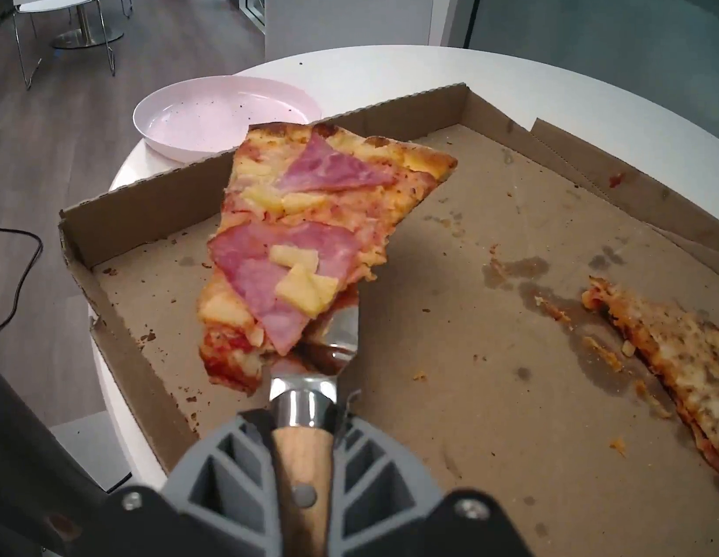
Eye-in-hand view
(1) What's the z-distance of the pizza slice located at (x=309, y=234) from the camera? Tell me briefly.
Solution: 14.5 centimeters from the camera.
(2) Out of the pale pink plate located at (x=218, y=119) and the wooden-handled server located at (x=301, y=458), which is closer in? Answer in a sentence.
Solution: The wooden-handled server is the nearer one.
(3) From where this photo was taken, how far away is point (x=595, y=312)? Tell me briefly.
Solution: 29.3 centimeters from the camera.
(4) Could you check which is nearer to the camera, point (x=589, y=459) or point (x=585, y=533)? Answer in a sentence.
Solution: Point (x=585, y=533) is closer.
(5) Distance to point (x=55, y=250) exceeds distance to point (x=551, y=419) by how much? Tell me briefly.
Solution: 107.0 centimeters, approximately.
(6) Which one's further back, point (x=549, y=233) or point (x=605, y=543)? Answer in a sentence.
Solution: Point (x=549, y=233) is the farther one.
